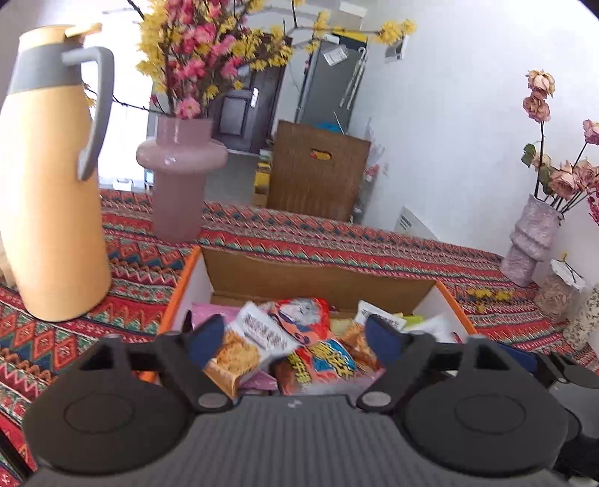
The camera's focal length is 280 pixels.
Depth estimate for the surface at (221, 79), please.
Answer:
It's 32.2 cm away.
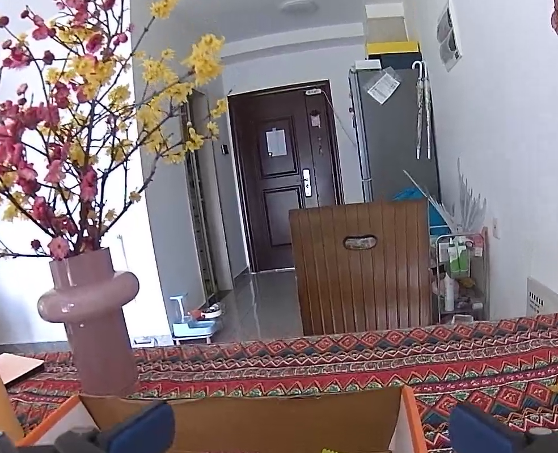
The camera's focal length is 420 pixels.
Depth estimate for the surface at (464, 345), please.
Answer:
It's 52.8 cm away.
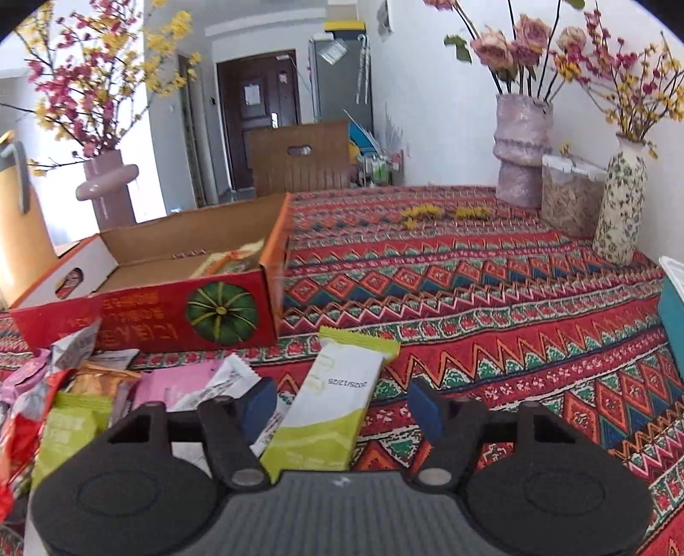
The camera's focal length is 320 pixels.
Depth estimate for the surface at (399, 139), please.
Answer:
It's 189.3 cm away.
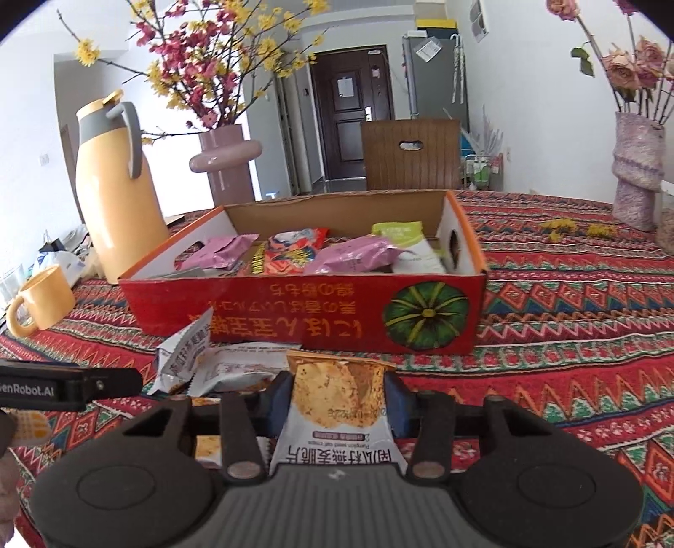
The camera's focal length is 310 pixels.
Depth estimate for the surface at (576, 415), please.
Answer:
It's 15.3 cm away.
